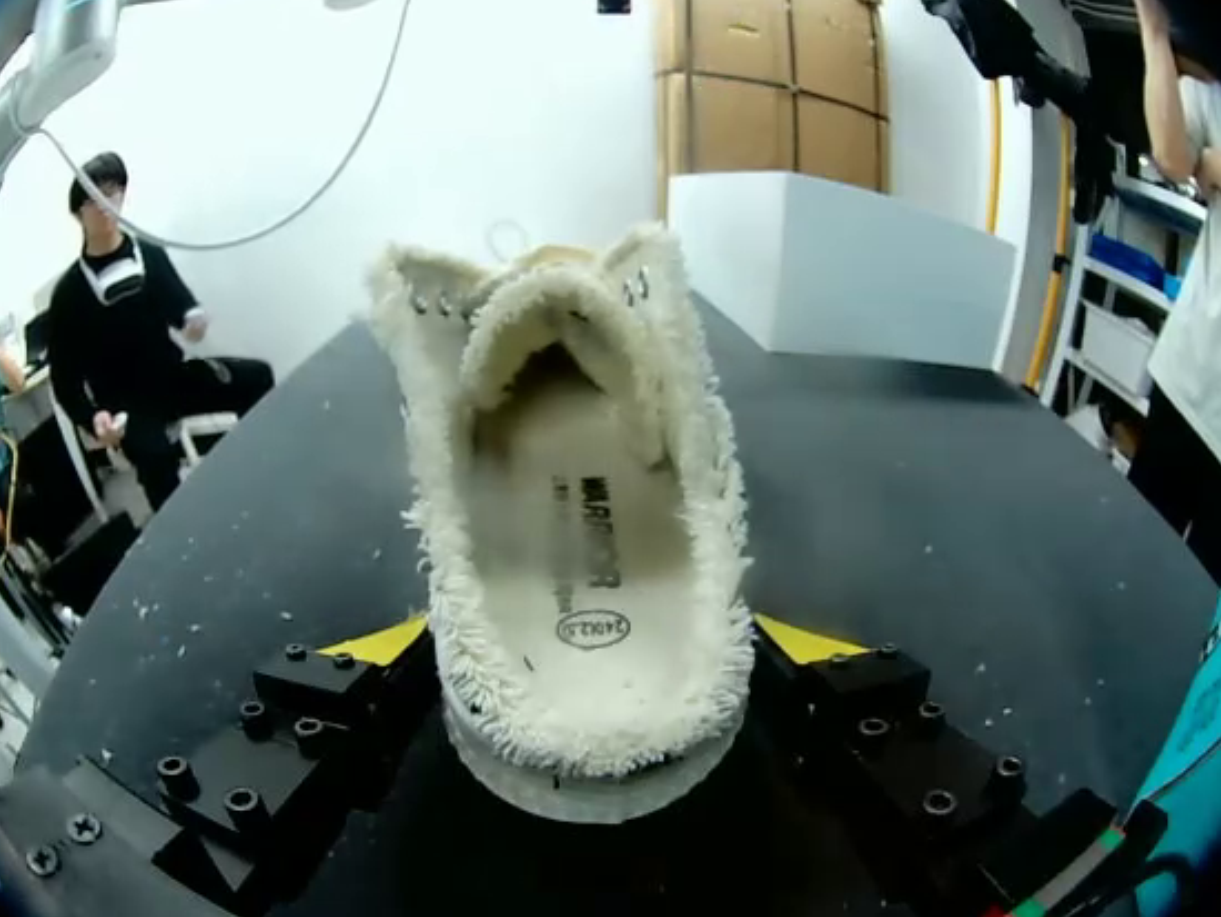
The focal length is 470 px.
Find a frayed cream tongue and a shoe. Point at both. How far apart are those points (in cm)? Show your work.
Frayed cream tongue: at (562, 305), depth ≈ 12.7 cm
Shoe: at (578, 511), depth ≈ 14.4 cm
Offset in the image plane ≈ 6.0 cm
Depth offset = 14.4 − 12.7 = 1.7 cm
Distance = √(offset in the image plane² + depth offset²) = √(6.0² + 1.7²) = 6.2 cm
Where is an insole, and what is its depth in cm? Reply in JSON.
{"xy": [582, 560], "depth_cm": 12.9}
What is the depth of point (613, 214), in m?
1.33
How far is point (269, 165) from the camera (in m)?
1.10
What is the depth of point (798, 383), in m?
0.29
